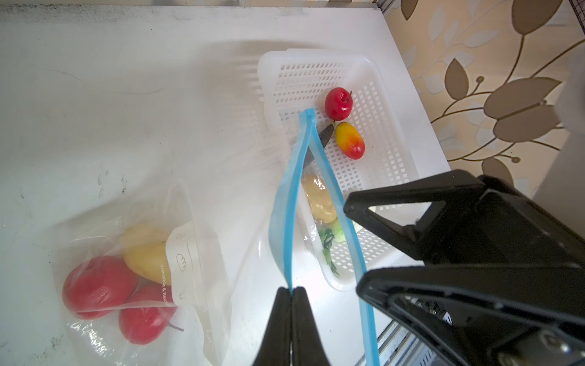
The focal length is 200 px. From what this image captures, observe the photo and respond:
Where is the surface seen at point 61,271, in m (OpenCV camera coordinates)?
(-0.278, 0.100, 0.245)

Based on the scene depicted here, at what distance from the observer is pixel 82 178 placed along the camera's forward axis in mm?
269

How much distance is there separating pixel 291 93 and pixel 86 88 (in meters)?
0.310

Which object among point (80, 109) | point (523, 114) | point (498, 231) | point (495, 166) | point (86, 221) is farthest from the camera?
point (495, 166)

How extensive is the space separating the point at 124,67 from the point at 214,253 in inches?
11.97

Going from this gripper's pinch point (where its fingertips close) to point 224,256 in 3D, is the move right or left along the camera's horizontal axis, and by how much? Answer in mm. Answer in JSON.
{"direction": "left", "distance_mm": 106}

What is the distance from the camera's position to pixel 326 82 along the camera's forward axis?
415mm

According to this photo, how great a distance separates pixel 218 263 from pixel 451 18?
0.832 meters

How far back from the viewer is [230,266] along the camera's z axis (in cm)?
32.3

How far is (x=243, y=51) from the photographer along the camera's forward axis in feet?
1.342

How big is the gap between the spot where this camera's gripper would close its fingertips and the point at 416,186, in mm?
97

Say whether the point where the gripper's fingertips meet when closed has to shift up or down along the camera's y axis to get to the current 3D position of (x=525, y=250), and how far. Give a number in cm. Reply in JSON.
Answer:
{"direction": "up", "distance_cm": 2.0}

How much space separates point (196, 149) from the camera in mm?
335

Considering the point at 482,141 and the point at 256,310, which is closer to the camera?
the point at 256,310

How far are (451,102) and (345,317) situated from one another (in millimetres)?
671

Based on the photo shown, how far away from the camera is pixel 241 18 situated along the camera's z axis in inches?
16.63

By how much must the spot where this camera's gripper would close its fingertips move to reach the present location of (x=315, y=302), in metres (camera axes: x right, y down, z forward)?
(0.043, 0.152, 0.275)

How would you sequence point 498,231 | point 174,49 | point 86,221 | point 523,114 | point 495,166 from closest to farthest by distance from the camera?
point 498,231
point 86,221
point 174,49
point 523,114
point 495,166

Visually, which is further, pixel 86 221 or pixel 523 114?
pixel 523 114

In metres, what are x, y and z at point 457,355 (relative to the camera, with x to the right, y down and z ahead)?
(0.073, 0.071, 0.090)

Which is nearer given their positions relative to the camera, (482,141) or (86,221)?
(86,221)

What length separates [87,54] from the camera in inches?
11.76

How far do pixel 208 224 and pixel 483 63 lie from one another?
0.784 metres

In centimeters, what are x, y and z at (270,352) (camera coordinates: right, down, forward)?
(-0.7, 4.8, 6.1)

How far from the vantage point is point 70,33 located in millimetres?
295

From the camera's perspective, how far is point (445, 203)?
128 millimetres

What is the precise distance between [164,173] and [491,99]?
32.16 inches
